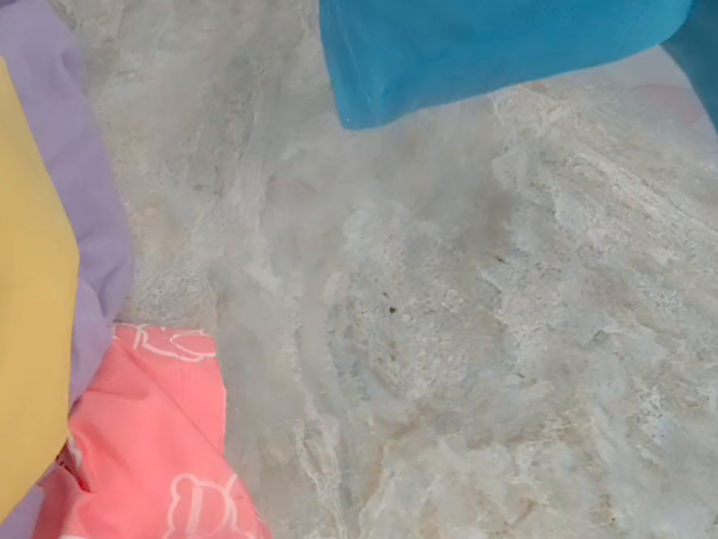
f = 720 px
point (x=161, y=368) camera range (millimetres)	319
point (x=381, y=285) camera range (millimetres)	421
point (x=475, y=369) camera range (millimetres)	404
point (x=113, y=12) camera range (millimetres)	500
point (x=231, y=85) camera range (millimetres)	485
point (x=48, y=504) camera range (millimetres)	262
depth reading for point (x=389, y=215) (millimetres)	454
